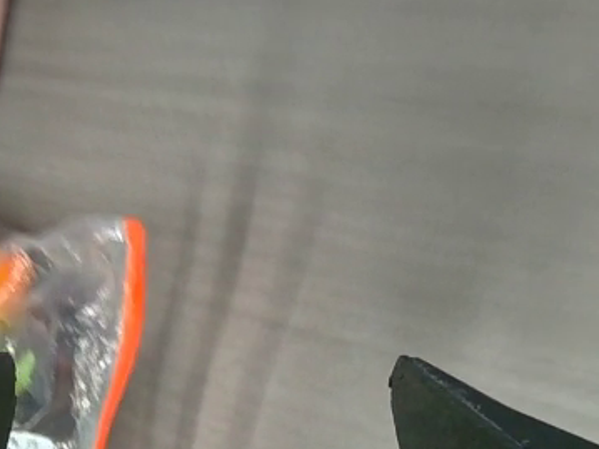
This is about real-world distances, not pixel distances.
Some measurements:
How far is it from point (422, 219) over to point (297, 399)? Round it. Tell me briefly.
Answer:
The distance separating point (422, 219) and point (297, 399) is roughly 11 cm.
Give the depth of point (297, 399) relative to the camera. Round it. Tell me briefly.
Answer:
The range from the camera to point (297, 399) is 33 cm.
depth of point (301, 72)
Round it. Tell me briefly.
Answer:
Looking through the camera, point (301, 72) is about 34 cm away.
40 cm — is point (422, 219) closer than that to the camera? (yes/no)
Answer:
Yes
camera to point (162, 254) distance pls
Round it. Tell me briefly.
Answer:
Measured from the camera, point (162, 254) is 36 cm away.
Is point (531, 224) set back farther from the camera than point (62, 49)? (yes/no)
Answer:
No
